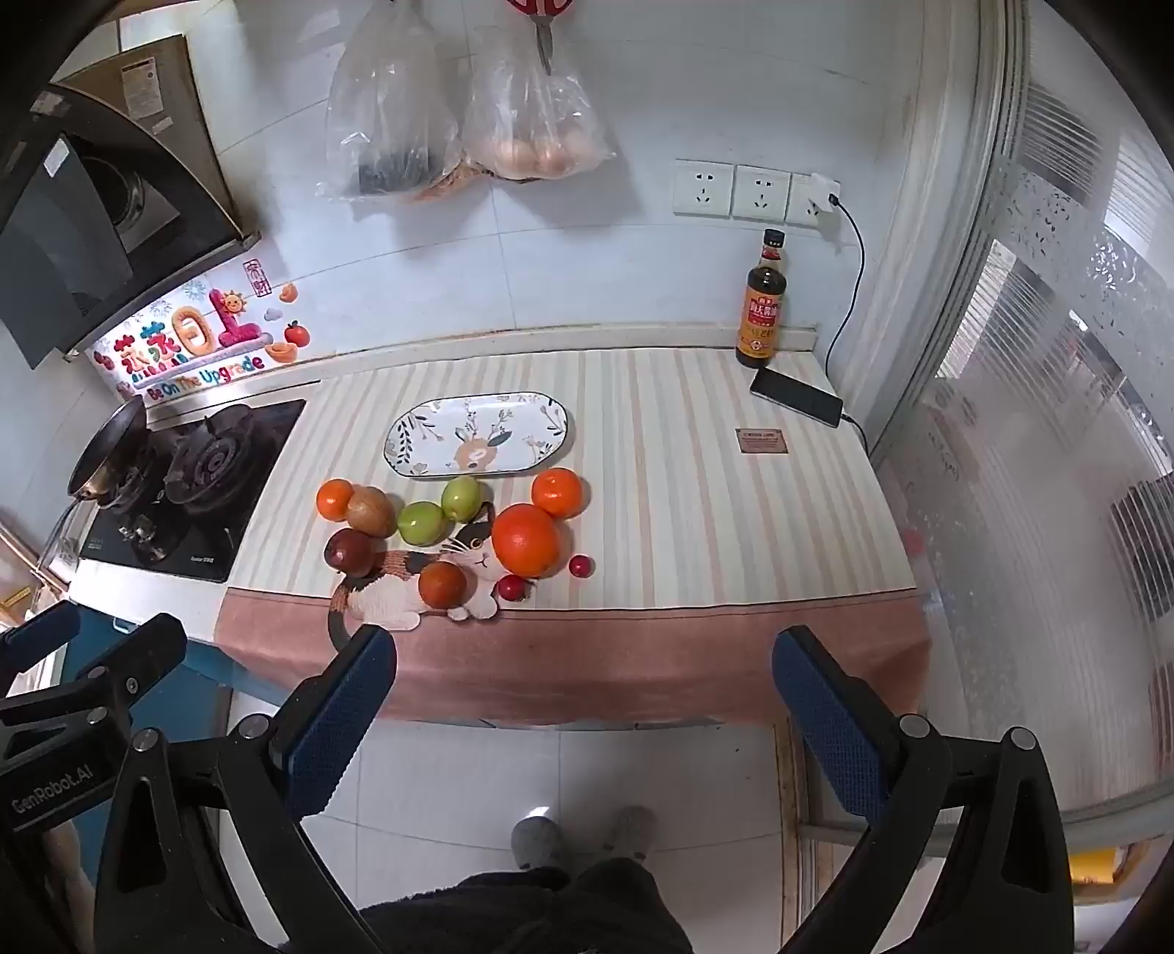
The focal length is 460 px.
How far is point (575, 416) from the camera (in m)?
0.688
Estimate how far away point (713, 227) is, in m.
0.592
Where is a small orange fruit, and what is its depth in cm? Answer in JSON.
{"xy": [556, 492], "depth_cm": 55.4}
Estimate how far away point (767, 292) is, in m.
0.612
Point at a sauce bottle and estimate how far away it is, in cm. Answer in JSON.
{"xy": [764, 282], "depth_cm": 60.8}
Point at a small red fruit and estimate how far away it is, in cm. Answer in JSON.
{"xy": [511, 588], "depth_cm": 50.8}
